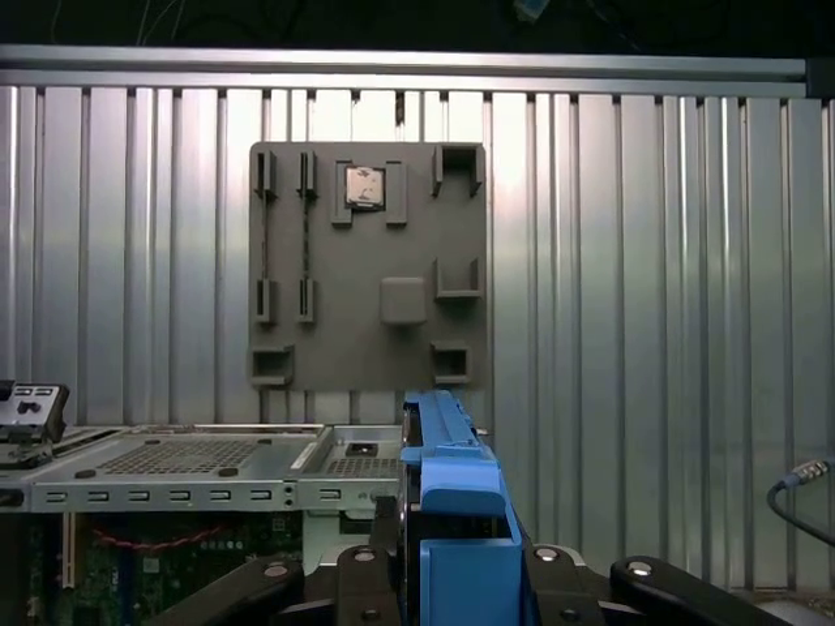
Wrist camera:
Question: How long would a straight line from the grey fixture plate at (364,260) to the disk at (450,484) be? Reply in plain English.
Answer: Measured point to point, the grey fixture plate and the disk are 35.4cm apart.

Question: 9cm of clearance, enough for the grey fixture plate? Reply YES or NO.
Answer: NO

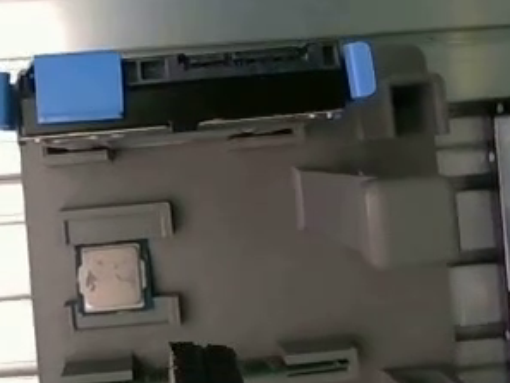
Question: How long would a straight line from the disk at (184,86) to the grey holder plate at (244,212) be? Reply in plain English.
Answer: Measured point to point, the disk and the grey holder plate are 16.1cm apart.

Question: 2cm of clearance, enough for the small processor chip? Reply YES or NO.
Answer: NO

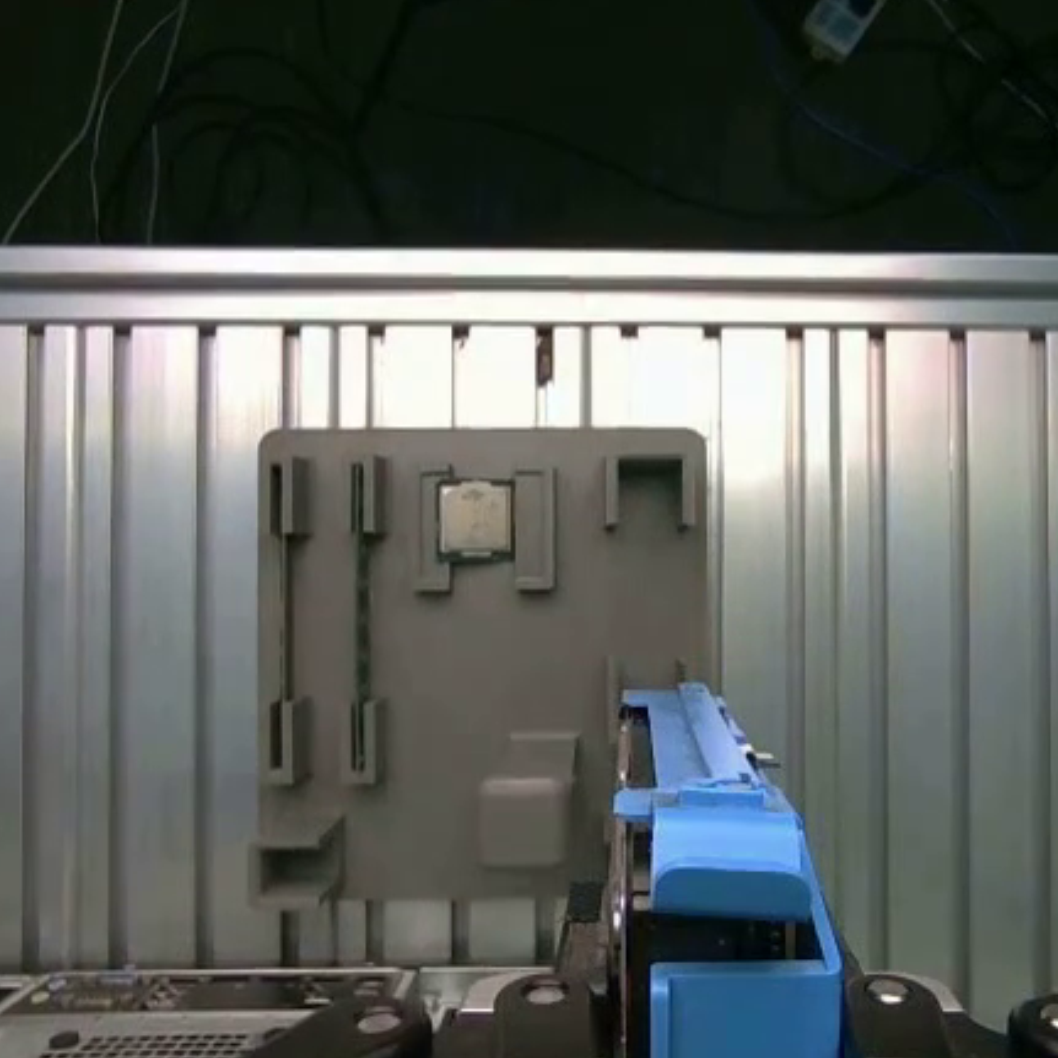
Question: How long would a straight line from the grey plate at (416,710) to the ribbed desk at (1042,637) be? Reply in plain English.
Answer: Measured point to point, the grey plate and the ribbed desk are 30.1cm apart.

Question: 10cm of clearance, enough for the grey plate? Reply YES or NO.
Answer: NO

